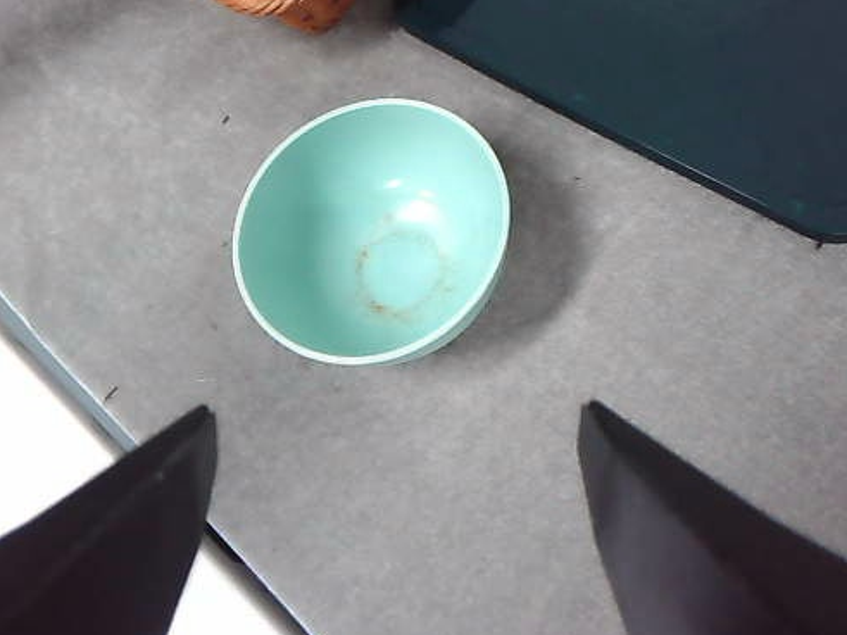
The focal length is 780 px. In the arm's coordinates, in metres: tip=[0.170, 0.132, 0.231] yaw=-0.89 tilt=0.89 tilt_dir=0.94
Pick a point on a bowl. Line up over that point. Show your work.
Bowl: at (375, 237)
Spot straight below the gripper: (559, 563)
Error right in the image ~ -0.075 m
Error up in the image ~ 0.147 m
Image right, in the arm's axes = (cos(yaw), sin(yaw)) = (cos(-0.89), sin(-0.89)) = (0.629, -0.777)
Image up, in the arm's axes = (-sin(yaw), cos(yaw)) = (0.777, 0.629)
Move = error right * image right + error up * image up = -0.075 * (0.629, -0.777) + 0.147 * (0.777, 0.629) = (0.067, 0.151) m
New position = tip + move = (0.170, 0.132) + (0.067, 0.151) = (0.237, 0.283) m
Distance to move = sqrt(0.067**2 + 0.151**2) = 0.165 m
Lined up before moving (within 0.02 m)? 0.165 >= 0.02, so no
